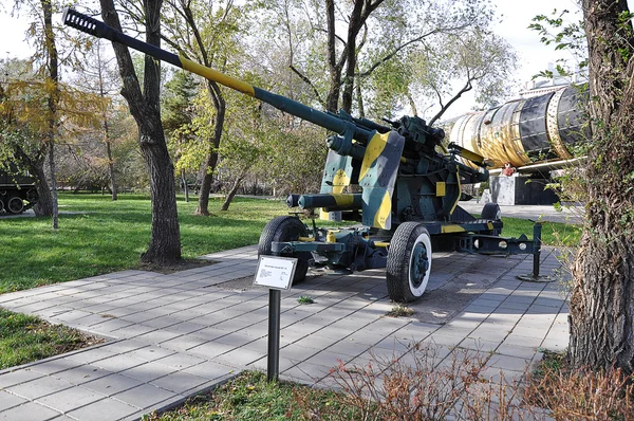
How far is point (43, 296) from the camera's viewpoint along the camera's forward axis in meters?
6.73

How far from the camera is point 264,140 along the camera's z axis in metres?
19.7

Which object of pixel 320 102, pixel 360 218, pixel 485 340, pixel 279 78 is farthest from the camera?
pixel 279 78

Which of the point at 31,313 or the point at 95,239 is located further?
the point at 95,239

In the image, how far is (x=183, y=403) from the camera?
142 inches

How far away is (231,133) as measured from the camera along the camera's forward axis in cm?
2186

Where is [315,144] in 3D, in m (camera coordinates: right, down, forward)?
(-0.06, -2.47, 20.06)

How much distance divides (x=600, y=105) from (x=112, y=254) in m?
8.65

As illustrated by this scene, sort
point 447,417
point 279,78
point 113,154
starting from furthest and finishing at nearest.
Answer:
point 113,154 > point 279,78 > point 447,417

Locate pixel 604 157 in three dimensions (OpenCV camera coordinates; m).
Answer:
(1.93, -0.36, 3.60)

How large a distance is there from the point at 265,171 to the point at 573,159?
19.0 metres

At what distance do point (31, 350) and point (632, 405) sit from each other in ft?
14.6

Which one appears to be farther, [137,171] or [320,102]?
[137,171]

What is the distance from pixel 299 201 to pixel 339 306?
4.91ft

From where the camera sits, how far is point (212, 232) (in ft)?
46.1

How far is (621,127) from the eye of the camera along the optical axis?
350cm

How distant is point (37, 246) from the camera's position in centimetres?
1068

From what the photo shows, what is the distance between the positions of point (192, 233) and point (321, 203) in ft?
23.7

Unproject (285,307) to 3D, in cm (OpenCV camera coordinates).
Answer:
(-36, 113, 625)

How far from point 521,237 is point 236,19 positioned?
14392mm

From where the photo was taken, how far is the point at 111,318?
5.70 metres

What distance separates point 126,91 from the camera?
8.33 meters

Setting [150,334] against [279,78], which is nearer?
[150,334]
